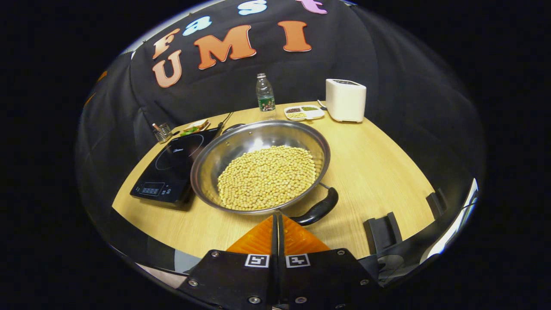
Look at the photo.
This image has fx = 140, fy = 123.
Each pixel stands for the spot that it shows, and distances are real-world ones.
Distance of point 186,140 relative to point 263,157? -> 0.315 m
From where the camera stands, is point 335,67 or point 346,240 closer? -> point 346,240
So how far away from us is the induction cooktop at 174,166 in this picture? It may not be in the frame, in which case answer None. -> 0.291 m
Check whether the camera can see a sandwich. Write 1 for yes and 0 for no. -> 0
